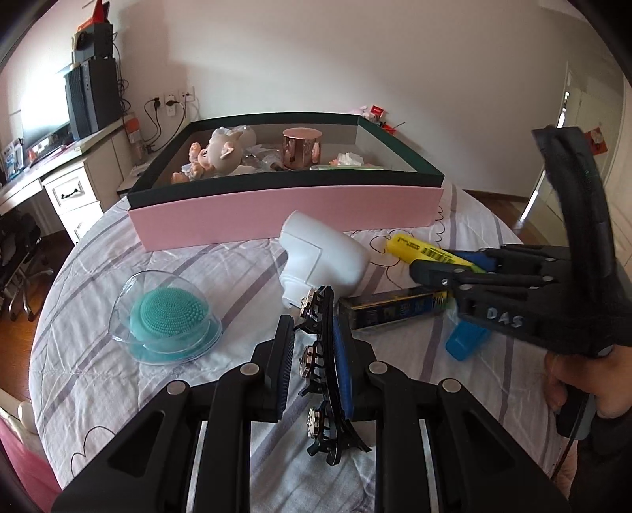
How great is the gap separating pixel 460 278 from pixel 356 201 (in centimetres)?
10.2

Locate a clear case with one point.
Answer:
(170, 319)

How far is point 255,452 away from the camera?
0.292 ft

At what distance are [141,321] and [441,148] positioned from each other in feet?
6.294

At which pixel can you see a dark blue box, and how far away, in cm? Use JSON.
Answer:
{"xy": [394, 309], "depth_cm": 14.0}

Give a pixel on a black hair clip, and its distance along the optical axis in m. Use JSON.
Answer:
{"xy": [321, 374], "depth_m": 0.103}

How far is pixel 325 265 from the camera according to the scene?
13.2 cm

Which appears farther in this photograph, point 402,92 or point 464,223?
point 402,92

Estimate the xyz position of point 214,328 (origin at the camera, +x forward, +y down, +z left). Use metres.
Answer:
(0.133, 0.041, 0.057)

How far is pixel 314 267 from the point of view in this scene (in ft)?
0.434

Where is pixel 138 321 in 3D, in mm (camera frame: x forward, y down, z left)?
(110, 35, 97)

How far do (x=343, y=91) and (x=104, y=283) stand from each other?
4.574ft

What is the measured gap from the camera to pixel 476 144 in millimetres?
1472

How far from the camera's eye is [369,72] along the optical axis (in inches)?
40.79

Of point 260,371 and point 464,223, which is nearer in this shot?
point 260,371

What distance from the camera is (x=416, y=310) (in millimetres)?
145

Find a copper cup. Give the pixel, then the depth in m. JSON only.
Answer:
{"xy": [302, 147], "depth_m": 0.249}

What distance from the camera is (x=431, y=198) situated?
0.203 meters

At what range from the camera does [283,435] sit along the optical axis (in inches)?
3.82

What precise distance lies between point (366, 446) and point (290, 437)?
3.8 centimetres

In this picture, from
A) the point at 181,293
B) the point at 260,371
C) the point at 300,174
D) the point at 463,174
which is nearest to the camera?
the point at 260,371

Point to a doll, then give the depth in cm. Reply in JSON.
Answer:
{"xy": [214, 156], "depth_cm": 18.8}
